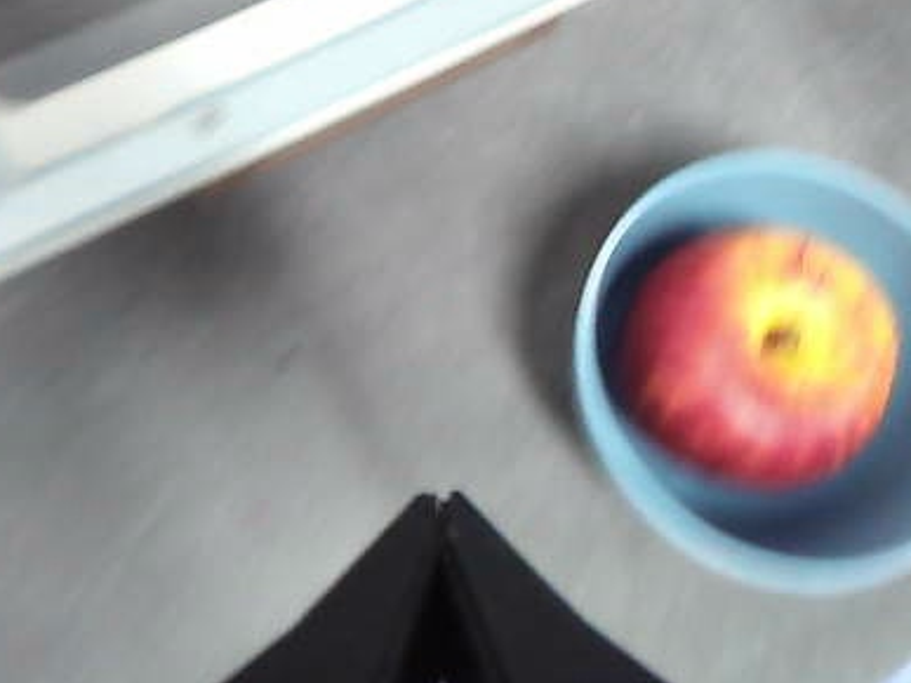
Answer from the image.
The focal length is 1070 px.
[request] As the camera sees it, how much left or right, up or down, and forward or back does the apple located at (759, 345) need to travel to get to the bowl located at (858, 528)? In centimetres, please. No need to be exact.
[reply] right by 3 cm / down by 5 cm / forward by 0 cm
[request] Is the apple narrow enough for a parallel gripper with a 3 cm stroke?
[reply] no
